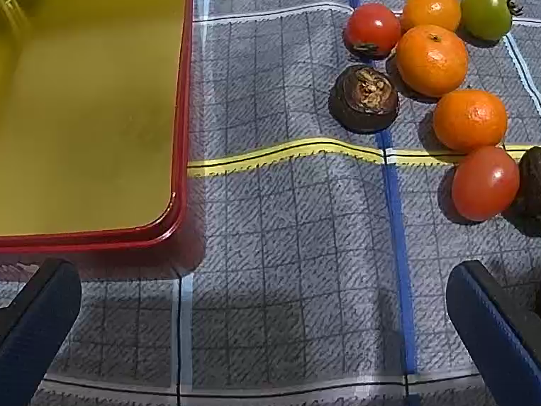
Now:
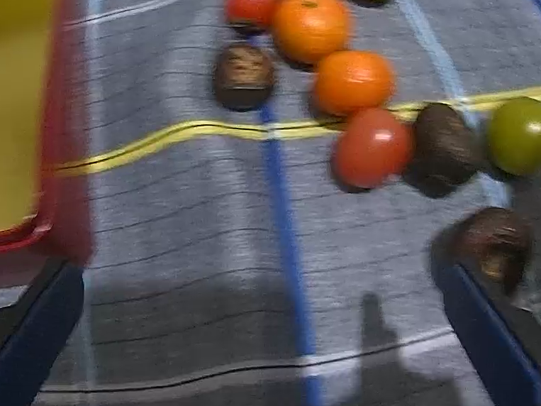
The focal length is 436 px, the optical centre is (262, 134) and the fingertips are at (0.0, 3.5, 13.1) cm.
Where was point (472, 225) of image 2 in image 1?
out of view
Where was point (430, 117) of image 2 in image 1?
[540, 160]
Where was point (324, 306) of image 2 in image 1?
[430, 330]
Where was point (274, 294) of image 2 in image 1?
[388, 314]
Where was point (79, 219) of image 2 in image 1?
[194, 222]
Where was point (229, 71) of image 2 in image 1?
[356, 93]
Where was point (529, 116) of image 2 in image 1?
out of view
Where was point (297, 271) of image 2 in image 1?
[407, 294]
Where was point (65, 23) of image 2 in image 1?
[189, 19]
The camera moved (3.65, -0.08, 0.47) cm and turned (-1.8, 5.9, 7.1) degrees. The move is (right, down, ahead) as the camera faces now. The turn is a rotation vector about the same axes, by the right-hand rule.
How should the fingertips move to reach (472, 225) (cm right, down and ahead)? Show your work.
In image 1: out of view, so can't triangulate
Depth ≈ 15.0 cm
Right of the camera ≈ 8.0 cm
Down from the camera ≈ 3.5 cm
Offset = (right, down, depth) - fingertips = (8.0, 3.5, 15.0) - (0.0, 3.5, 13.1) = (8.0, 0.0, 1.9) cm
Between the fingers? no
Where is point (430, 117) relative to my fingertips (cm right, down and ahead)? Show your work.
In image 1: (540, 160)
Lens distortion: too large to triangulate
Depth ≈ 17.2 cm
Right of the camera ≈ 7.0 cm
Down from the camera ≈ -0.7 cm
Offset = (right, down, depth) - fingertips = (7.0, -0.7, 17.2) - (0.0, 3.5, 13.1) = (7.0, -4.2, 4.1) cm
Between the fingers? no
